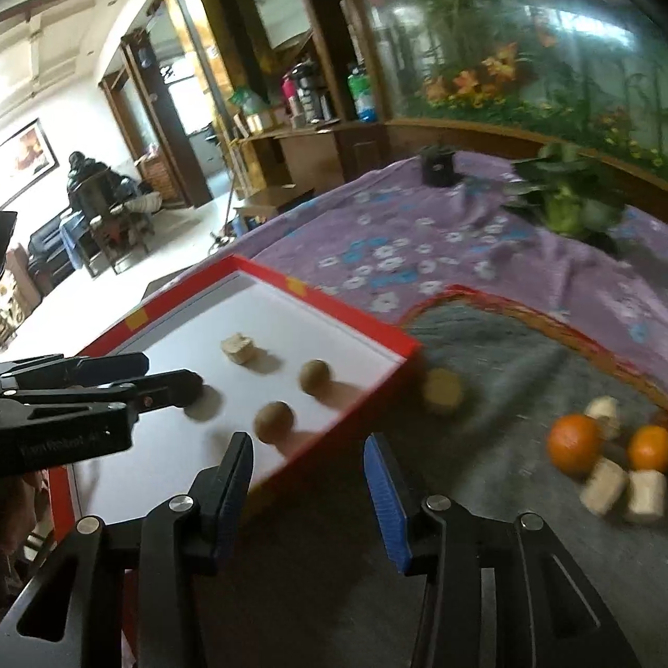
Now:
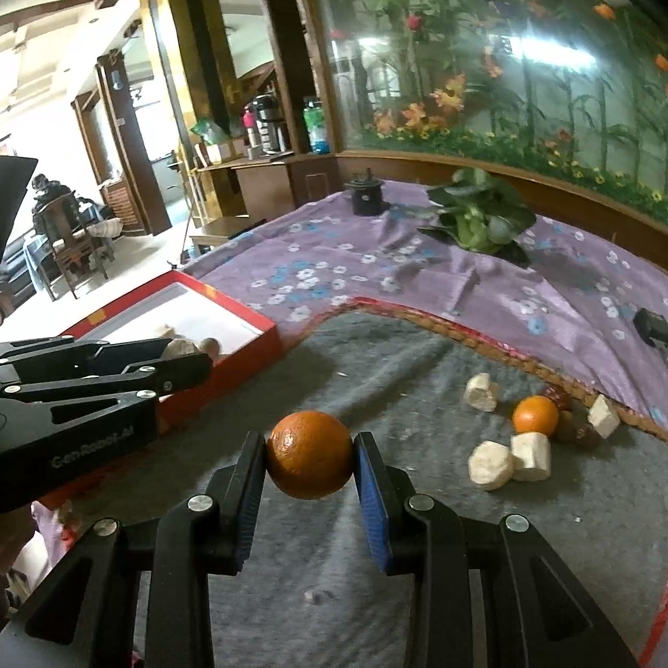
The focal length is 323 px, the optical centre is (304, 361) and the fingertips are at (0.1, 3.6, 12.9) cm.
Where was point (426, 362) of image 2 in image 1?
[543, 375]
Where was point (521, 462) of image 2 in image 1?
[638, 504]
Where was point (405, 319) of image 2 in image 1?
[513, 317]
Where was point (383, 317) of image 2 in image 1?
[489, 313]
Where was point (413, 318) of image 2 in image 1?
[522, 317]
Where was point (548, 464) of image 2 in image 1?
[662, 508]
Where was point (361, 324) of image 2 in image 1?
[467, 322]
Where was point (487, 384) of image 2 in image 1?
[612, 411]
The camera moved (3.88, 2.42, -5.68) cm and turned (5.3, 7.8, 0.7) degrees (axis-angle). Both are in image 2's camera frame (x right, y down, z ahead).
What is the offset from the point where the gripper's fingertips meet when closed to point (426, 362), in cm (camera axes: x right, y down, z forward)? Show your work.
In image 1: (543, 375)
Lens distortion: too large to triangulate
Depth by eye ≈ 25.3 cm
Right of the camera ≈ 10.1 cm
Down from the camera ≈ 0.1 cm
Offset = (right, down, depth) − fingertips = (10.1, 0.1, 25.3) − (0.1, 3.6, 12.9) = (10.0, -3.5, 12.4) cm
Between the fingers? no
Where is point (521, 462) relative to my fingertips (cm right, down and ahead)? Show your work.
In image 1: (638, 504)
Lens distortion: too large to triangulate
Depth by eye ≈ 16.0 cm
Right of the camera ≈ 13.5 cm
Down from the camera ≈ 6.3 cm
Offset = (right, down, depth) − fingertips = (13.5, 6.3, 16.0) − (0.1, 3.6, 12.9) = (13.4, 2.7, 3.1) cm
Between the fingers? no
